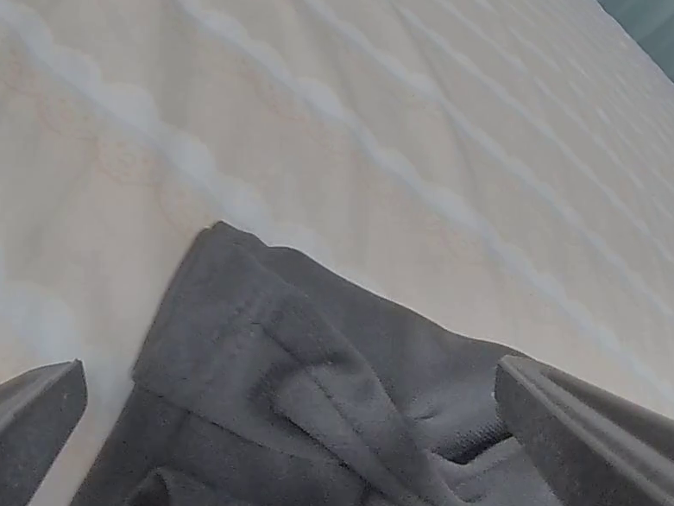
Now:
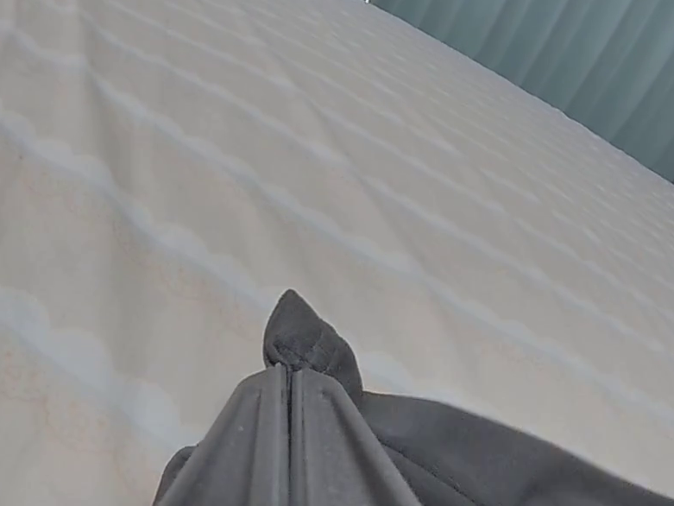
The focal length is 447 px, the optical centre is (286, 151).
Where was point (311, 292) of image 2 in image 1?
[341, 89]
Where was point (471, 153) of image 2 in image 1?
[502, 11]
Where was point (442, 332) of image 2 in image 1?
[452, 149]
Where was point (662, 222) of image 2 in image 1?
[672, 129]
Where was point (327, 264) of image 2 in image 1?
[356, 69]
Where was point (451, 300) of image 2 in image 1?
[464, 126]
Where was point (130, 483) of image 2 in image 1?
[169, 215]
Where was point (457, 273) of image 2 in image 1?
[473, 106]
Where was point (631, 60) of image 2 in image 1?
out of view
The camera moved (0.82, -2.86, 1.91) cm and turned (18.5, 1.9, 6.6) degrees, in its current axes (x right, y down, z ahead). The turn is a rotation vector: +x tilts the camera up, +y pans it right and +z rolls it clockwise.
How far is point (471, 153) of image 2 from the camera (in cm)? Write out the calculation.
In image 1: (502, 11)
Lens distortion: too large to triangulate
Estimated depth ≈ 47.4 cm
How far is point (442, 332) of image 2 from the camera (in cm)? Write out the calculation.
In image 1: (452, 149)
Lens distortion: too large to triangulate
Estimated depth ≈ 22.3 cm
